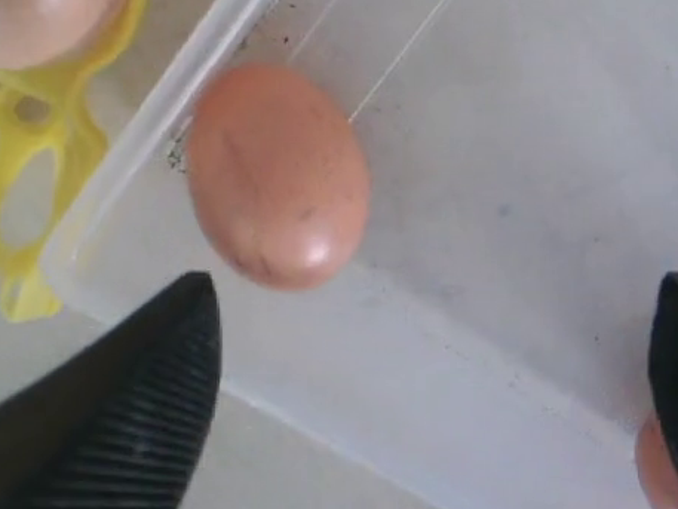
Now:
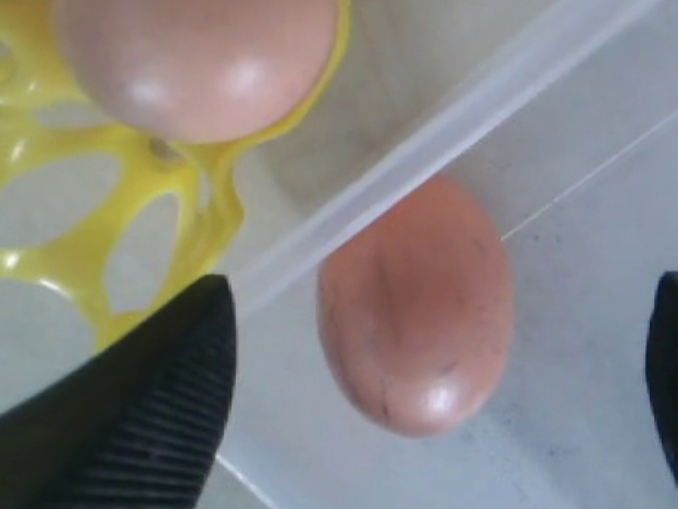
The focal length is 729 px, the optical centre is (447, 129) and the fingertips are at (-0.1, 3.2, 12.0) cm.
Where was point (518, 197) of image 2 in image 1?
[355, 76]
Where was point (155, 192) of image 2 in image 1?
[31, 150]
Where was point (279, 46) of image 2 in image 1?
out of view
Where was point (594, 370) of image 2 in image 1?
[457, 219]
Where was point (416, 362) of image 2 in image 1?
[280, 218]
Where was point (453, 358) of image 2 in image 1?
[309, 206]
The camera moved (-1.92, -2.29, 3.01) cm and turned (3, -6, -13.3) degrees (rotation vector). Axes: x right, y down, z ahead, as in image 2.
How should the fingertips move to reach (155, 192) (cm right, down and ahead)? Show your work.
In image 1: (31, 150)
Lens distortion: small
Without the rotation = (31, 150) rotated by (-3, 6, 13.3) degrees = (128, 103)
Shift in y = 103 - 192 = -89 px
Pixels from centre = 103 - 129 = -26 px
Depth = (focal length · move down - pixels from centre · move ahead) / shift = (729 · (-2.29) - (-26) · 3.01) / (-89) = (-1669.41 - (-78.26)) / (-89) = -1591.15 / (-89) = 17.9 cm
Right of the camera = (x - centre x) · depth / focal length = (155 - 447) · 17.9 / 729 = -7.2 cm
Down from the camera = (y - centre y) · depth / focal length = (192 - 129) · 17.9 / 729 = 1.5 cm
From the fingertips = (right, down, depth) - fingertips = (-7.2, 1.5, 17.9) - (-0.1, 3.2, 12.0) = (-7.1, -1.7, 5.9) cm
Would closing now pinch that exact spot? no
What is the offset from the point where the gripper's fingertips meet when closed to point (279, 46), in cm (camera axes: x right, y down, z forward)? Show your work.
In image 1: out of view, so can't triangulate
Depth ≈ 11.2 cm
Right of the camera = (x - centre x) · depth / focal length = (279 - 447) · 11.2 / 729 = -2.6 cm
Down from the camera = (y - centre y) · depth / focal length = (46 - 129) · 11.2 / 729 = -1.3 cm
From the fingertips = (right, down, depth) - fingertips = (-2.6, -1.3, 11.2) - (-0.1, 3.2, 12.0) = (-2.5, -4.5, -0.8) cm
Would closing now pinch that exact spot? no
